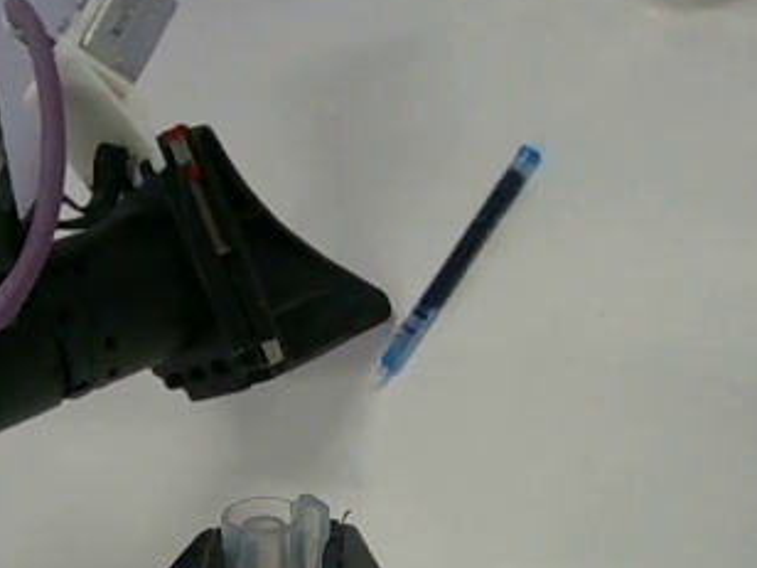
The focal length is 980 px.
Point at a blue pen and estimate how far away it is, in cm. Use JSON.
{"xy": [524, 163], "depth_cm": 41.4}
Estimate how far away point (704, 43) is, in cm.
37.3
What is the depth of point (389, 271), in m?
0.449
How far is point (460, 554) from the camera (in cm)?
37.0
